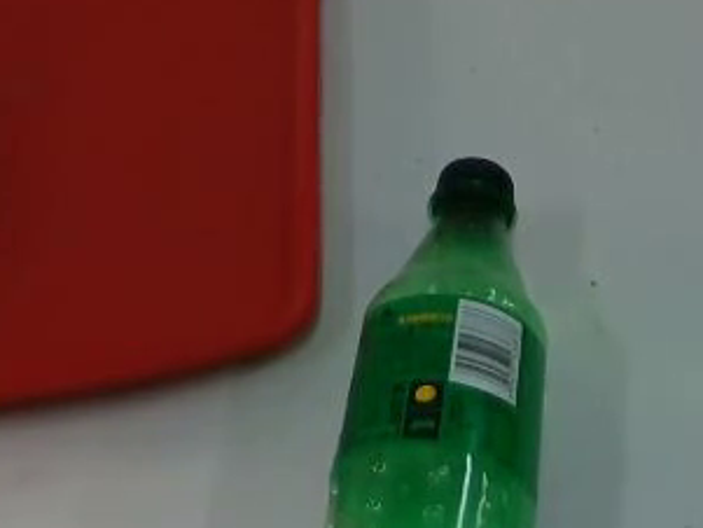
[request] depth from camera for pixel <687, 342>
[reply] 50.1 cm
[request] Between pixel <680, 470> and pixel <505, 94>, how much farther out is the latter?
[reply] 14.3 cm
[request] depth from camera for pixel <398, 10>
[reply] 65.5 cm
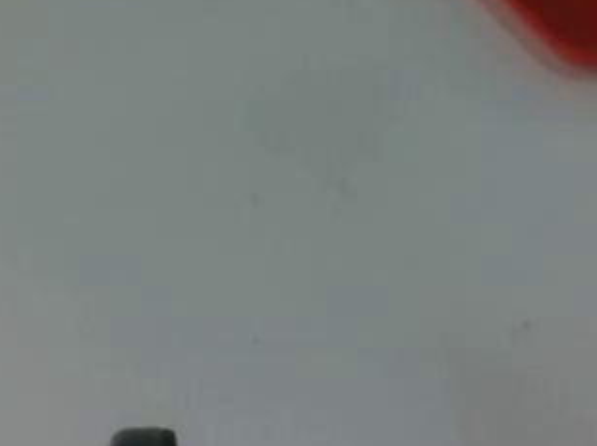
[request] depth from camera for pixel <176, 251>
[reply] 48.7 cm
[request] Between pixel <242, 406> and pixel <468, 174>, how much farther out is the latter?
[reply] 6.8 cm
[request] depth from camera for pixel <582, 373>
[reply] 45.3 cm
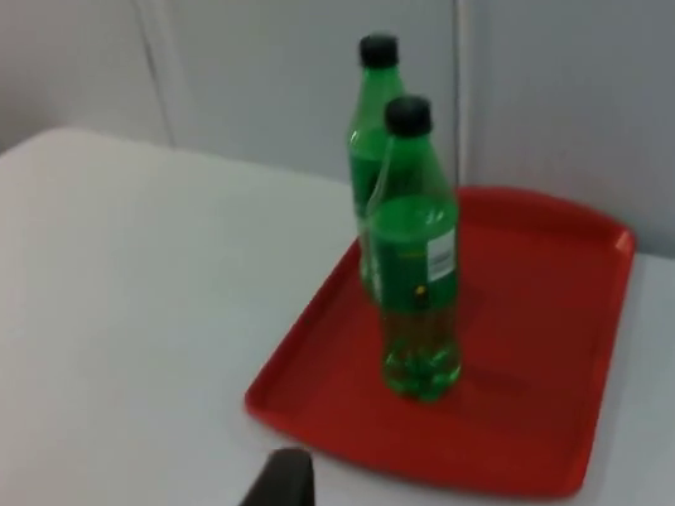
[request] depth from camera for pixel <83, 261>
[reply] 81.2 cm
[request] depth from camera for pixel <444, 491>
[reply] 52.0 cm
